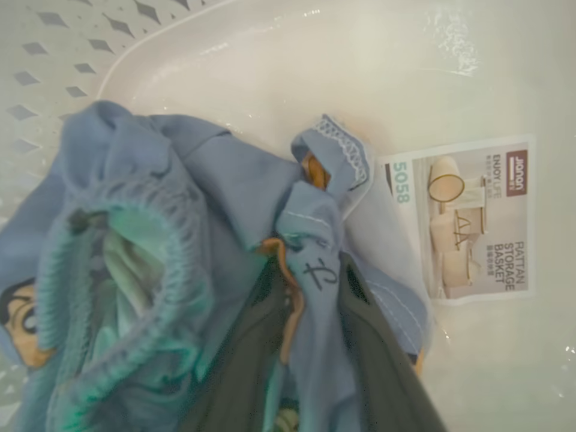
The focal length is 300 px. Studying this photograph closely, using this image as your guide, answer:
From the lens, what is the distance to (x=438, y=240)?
0.109 metres

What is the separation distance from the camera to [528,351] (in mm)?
109

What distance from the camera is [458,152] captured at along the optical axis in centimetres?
10.2

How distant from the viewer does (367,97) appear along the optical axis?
10.5 cm

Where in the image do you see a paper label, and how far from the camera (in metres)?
(477,222), 0.105 metres

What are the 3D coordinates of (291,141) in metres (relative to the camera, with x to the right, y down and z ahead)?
(0.001, -0.029, 0.115)

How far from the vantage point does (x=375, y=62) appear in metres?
0.099

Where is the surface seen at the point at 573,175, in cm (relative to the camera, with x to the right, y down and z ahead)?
(10.2, -1.5, 9.3)

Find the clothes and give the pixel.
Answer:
[177,180]

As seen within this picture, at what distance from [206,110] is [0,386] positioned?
117 mm

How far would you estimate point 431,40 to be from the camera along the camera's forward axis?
93 millimetres

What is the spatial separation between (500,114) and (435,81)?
0.026 m

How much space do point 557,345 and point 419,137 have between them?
0.329 ft

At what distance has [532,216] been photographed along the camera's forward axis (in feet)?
0.326

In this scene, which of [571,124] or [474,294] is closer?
[571,124]

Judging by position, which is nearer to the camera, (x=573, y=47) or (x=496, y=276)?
(x=573, y=47)

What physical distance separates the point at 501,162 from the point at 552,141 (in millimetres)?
18

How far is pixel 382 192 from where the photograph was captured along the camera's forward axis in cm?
10.6
